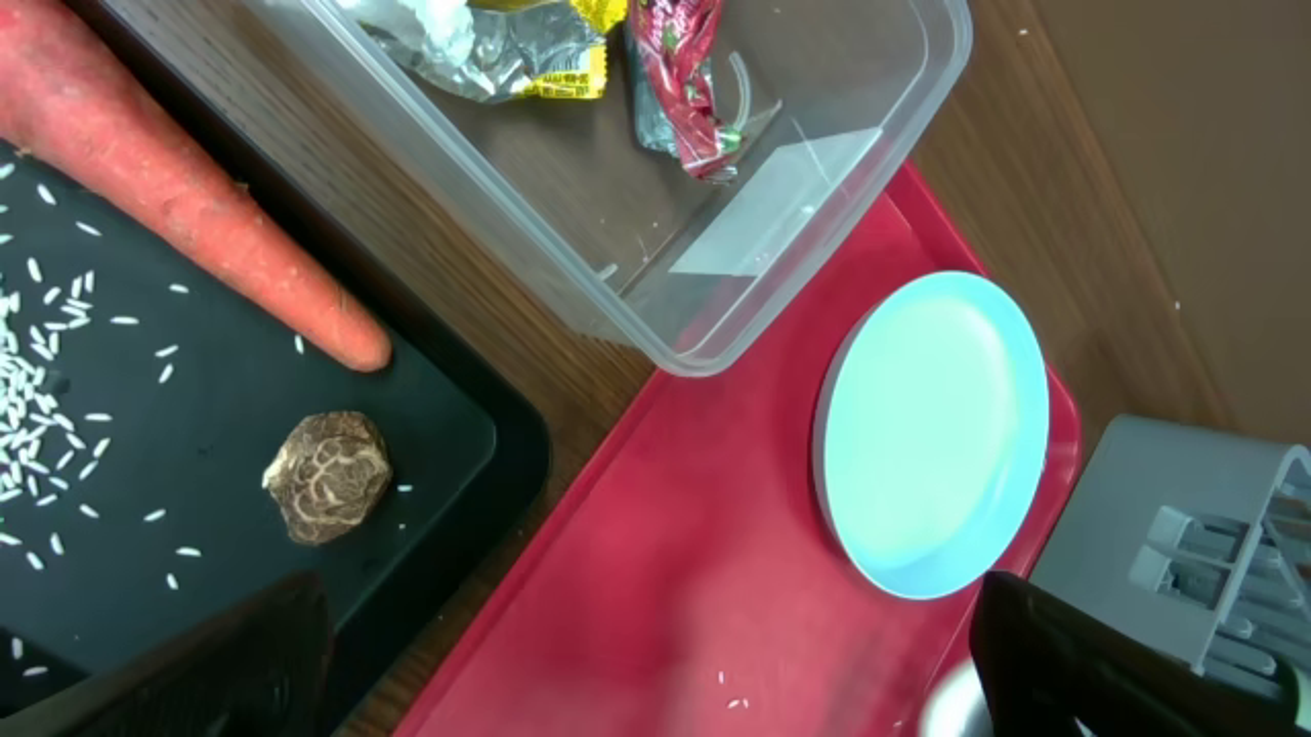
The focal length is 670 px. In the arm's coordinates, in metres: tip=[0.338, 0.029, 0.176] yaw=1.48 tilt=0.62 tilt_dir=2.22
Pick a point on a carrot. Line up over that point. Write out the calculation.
Carrot: pixel (85, 119)
Going straight down, the gripper lands at: (431, 431)
Offset right in the picture ≈ -0.096 m
Offset up in the picture ≈ 0.096 m
Picture right, in the arm's axes = (cos(yaw), sin(yaw)) = (cos(1.48), sin(1.48)) = (0.091, 0.996)
Picture up, in the arm's axes = (-sin(yaw), cos(yaw)) = (-0.996, 0.091)
Move = offset right × picture right + offset up × picture up = -0.096 × (0.091, 0.996) + 0.096 × (-0.996, 0.091) = (-0.104, -0.087) m
Target = tip + move = (0.338, 0.029) + (-0.104, -0.087) = (0.234, -0.058) m
Distance to move = √((-0.104)² + (-0.087)²) = 0.136 m
Already lined up (within 0.02 m)? 0.136 ≥ 0.02, so no
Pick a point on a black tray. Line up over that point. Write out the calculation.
Black tray: pixel (197, 428)
Going straight down, the gripper lands at: (431, 431)
Offset right in the picture ≈ -0.077 m
Offset up in the picture ≈ 0.005 m
Picture right, in the arm's axes = (cos(yaw), sin(yaw)) = (cos(1.48), sin(1.48)) = (0.091, 0.996)
Picture up, in the arm's axes = (-sin(yaw), cos(yaw)) = (-0.996, 0.091)
Move = offset right × picture right + offset up × picture up = -0.077 × (0.091, 0.996) + 0.005 × (-0.996, 0.091) = (-0.012, -0.076) m
Target = tip + move = (0.338, 0.029) + (-0.012, -0.076) = (0.326, -0.047) m
Distance to move = √((-0.012)² + (-0.076)²) = 0.077 m
Already lined up (within 0.02 m)? 0.077 ≥ 0.02, so no
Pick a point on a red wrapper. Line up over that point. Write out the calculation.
Red wrapper: pixel (677, 58)
Going straight down, the gripper lands at: (431, 431)
Offset right in the picture ≈ 0.098 m
Offset up in the picture ≈ 0.158 m
Picture right, in the arm's axes = (cos(yaw), sin(yaw)) = (cos(1.48), sin(1.48)) = (0.091, 0.996)
Picture up, in the arm's axes = (-sin(yaw), cos(yaw)) = (-0.996, 0.091)
Move = offset right × picture right + offset up × picture up = 0.098 × (0.091, 0.996) + 0.158 × (-0.996, 0.091) = (-0.148, 0.112) m
Target = tip + move = (0.338, 0.029) + (-0.148, 0.112) = (0.190, 0.141) m
Distance to move = √((-0.148)² + 0.112²) = 0.186 m
Already lined up (within 0.02 m)? 0.186 ≥ 0.02, so no
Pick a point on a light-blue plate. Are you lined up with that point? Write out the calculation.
Light-blue plate: pixel (931, 418)
Going straight down, the gripper lands at: (431, 431)
Offset right in the picture ≈ 0.283 m
Offset up in the picture ≈ -0.008 m
Picture right, in the arm's axes = (cos(yaw), sin(yaw)) = (cos(1.48), sin(1.48)) = (0.091, 0.996)
Picture up, in the arm's axes = (-sin(yaw), cos(yaw)) = (-0.996, 0.091)
Move = offset right × picture right + offset up × picture up = 0.283 × (0.091, 0.996) + (-0.008) × (-0.996, 0.091) = (0.034, 0.281) m
Target = tip + move = (0.338, 0.029) + (0.034, 0.281) = (0.372, 0.310) m
Distance to move = √(0.034² + 0.281²) = 0.283 m
Lined up (within 0.02 m)? 0.283 ≥ 0.02, so no
